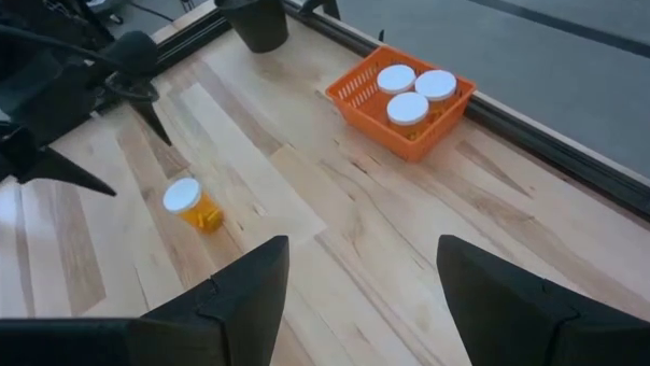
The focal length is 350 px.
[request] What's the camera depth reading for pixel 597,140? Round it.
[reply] 50 inches.
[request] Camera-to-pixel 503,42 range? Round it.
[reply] 68 inches.
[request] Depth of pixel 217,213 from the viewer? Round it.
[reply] 17 inches.
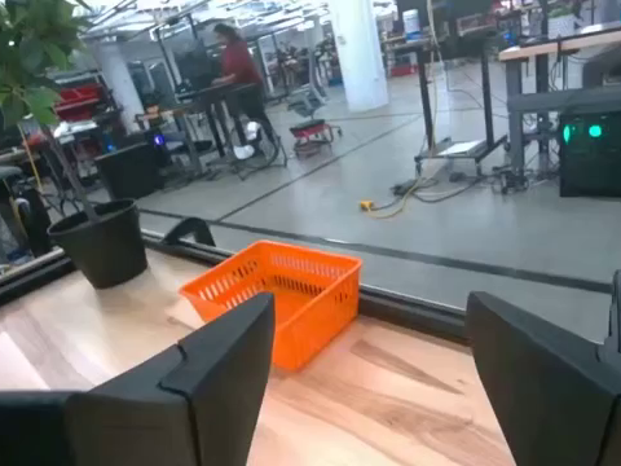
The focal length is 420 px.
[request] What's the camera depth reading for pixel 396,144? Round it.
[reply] 167 inches.
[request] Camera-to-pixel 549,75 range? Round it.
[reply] 104 inches.
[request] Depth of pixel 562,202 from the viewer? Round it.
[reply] 91 inches.
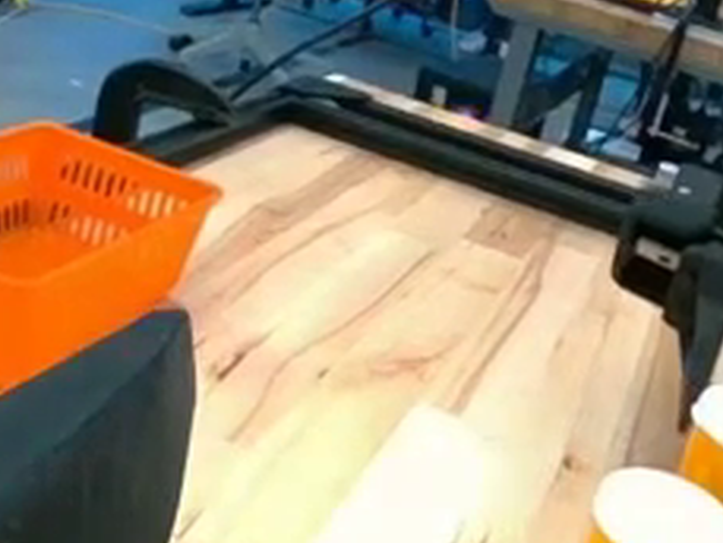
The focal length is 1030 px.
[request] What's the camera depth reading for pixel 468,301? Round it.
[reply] 23 inches.
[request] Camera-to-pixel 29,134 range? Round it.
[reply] 20 inches.
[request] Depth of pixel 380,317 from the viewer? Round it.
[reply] 22 inches.
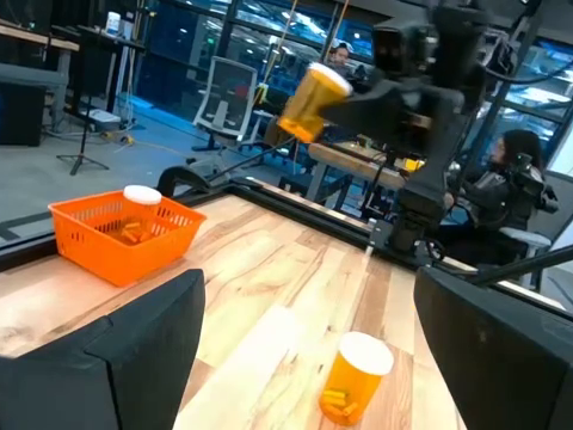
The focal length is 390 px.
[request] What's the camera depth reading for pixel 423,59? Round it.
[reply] 15 inches.
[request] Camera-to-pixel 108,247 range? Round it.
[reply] 15 inches.
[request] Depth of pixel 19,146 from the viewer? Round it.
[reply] 113 inches.
